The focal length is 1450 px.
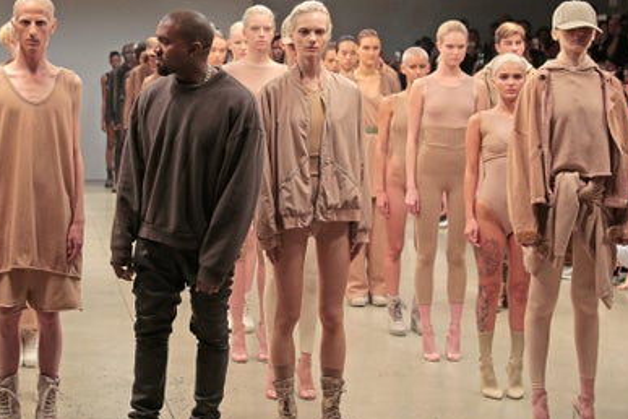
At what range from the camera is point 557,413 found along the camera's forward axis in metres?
6.46

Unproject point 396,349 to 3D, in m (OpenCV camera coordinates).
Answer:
(0.44, 0.75, 7.83)

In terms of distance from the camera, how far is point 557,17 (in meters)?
5.94

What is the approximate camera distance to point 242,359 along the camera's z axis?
7.38m

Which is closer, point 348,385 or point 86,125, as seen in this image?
point 348,385

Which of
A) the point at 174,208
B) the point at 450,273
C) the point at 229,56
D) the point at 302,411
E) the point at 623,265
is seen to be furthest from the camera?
the point at 229,56

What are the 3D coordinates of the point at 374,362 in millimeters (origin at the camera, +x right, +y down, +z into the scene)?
(305, 783, 7483)

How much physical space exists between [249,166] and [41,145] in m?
0.85

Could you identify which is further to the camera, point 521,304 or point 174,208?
point 521,304

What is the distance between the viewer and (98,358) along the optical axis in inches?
295

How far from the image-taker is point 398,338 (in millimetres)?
8173

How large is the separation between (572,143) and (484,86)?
5.60 feet

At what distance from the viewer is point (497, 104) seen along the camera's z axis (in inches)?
282

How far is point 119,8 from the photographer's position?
71.2ft

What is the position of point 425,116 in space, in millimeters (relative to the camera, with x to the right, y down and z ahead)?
(581, -485, 7575)

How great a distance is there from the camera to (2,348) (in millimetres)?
5513

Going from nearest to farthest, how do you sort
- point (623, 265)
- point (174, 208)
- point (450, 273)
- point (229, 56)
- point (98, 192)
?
point (174, 208)
point (450, 273)
point (623, 265)
point (229, 56)
point (98, 192)

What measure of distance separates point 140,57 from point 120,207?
874 centimetres

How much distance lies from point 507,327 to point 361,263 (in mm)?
1196

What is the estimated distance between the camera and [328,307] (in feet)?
18.7

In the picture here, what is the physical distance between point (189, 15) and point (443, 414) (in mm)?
2204

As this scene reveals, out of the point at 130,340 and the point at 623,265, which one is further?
the point at 623,265

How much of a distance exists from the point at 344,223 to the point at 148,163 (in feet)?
2.86
